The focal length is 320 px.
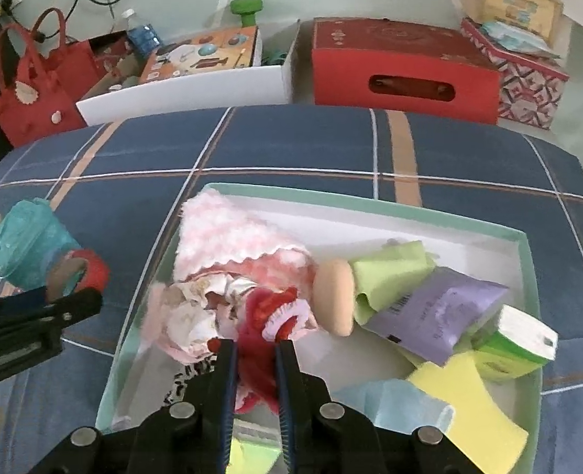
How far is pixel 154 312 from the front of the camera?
0.605 feet

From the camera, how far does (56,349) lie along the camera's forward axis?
0.125 meters

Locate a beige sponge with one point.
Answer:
(334, 297)

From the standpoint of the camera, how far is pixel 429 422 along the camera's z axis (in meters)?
0.126

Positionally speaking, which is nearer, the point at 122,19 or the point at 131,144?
the point at 131,144

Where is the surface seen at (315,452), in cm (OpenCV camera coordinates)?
(0.7, 5.0, 6.3)

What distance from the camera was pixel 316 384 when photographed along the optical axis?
3.62 inches

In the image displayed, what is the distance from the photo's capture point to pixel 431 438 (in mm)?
62

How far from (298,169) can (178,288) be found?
193 mm

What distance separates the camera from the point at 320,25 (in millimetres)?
548

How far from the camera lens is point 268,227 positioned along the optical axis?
218 mm

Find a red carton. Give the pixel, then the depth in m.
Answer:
(398,73), 0.458 m

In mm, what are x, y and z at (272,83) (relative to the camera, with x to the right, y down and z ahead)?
(-23, -236, 453)

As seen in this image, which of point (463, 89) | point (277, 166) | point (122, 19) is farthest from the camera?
point (122, 19)

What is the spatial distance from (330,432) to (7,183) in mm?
647

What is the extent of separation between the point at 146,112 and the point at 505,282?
0.571 metres

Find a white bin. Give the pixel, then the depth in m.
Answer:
(189, 94), 0.471 m

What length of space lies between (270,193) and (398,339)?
6.41 inches

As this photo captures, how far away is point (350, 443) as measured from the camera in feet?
0.202

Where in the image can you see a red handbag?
(42,89)

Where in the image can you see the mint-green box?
[529,314]

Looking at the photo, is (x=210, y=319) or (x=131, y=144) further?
(x=131, y=144)

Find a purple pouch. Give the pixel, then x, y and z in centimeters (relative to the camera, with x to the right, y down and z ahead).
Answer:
(440,309), at (9.1, 4.1, 17.6)
